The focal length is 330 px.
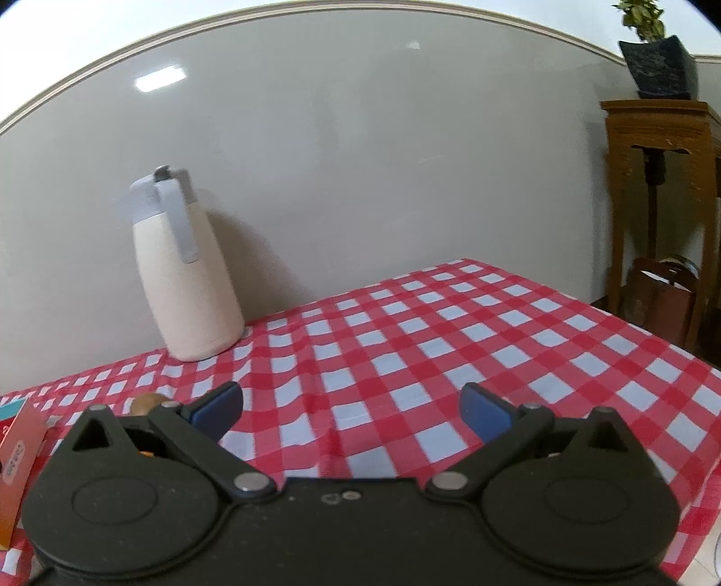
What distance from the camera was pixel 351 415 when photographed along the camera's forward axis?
0.28 metres

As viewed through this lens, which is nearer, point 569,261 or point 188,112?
point 188,112

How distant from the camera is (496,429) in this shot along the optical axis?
3.86 inches

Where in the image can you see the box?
(17, 444)

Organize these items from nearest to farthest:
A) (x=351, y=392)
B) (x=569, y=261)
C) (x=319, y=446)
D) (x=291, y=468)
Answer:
(x=291, y=468)
(x=319, y=446)
(x=351, y=392)
(x=569, y=261)

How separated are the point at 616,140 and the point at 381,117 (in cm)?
56.5

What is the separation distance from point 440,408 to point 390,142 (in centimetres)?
45.6

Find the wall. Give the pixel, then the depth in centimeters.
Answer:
(330, 195), 53.6 centimeters

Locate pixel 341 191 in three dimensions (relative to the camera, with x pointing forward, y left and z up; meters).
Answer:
(0.538, 0.017, 0.191)

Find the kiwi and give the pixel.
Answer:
(148, 402)

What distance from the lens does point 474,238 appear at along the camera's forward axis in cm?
62.8

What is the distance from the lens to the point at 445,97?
0.53 m

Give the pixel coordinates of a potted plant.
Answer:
[658, 66]

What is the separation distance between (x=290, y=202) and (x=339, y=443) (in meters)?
0.40

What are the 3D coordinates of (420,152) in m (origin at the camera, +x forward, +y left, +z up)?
(0.550, -0.123, 0.275)

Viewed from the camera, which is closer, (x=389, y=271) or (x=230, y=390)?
(x=230, y=390)

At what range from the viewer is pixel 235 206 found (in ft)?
1.64

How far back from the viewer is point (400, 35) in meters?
0.47

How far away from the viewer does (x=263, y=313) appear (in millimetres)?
565

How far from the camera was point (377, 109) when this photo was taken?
0.51m

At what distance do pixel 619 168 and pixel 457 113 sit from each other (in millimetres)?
425
